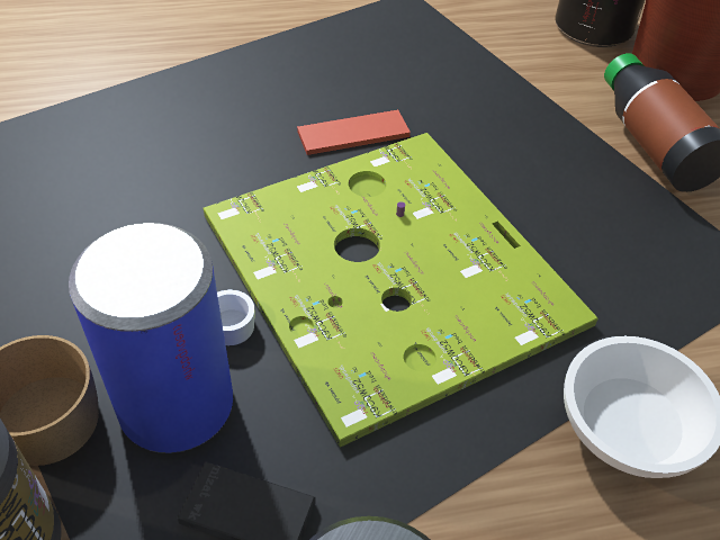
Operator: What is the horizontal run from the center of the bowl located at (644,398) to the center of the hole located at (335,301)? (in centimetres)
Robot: 19.2 centimeters.
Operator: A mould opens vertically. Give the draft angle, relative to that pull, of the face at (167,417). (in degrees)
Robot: 0°.
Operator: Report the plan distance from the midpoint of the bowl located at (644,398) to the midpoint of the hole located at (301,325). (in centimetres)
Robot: 20.4 centimeters.
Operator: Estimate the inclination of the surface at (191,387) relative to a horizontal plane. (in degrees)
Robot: 90°.
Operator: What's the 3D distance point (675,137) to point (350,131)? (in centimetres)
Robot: 24.2 centimeters.
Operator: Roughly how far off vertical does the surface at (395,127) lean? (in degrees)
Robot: 90°.
